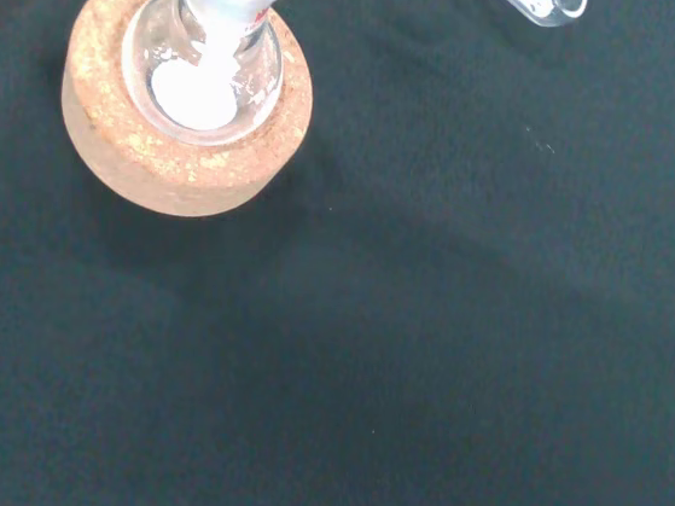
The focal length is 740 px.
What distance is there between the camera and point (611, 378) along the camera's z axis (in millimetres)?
316

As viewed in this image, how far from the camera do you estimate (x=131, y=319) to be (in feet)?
0.779

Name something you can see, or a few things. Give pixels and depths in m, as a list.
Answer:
- round-bottom flask [207,53]: 0.215 m

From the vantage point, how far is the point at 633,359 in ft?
1.063

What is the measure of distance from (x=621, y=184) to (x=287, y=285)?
180mm

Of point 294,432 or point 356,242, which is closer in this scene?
point 294,432

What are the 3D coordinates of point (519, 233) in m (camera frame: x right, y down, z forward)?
(0.078, -0.008, 0.316)

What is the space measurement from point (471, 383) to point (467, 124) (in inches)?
4.41

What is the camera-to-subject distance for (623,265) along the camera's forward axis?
0.337 metres

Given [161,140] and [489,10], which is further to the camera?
[489,10]

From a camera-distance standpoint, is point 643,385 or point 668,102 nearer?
point 643,385

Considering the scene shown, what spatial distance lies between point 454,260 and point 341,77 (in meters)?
0.087

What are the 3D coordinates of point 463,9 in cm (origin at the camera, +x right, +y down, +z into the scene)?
(5.7, -11.1, 33.8)

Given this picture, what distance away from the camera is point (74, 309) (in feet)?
0.759

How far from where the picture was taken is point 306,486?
24.7 centimetres

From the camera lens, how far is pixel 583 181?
341 millimetres

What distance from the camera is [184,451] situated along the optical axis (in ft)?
0.766

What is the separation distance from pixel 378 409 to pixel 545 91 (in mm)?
175
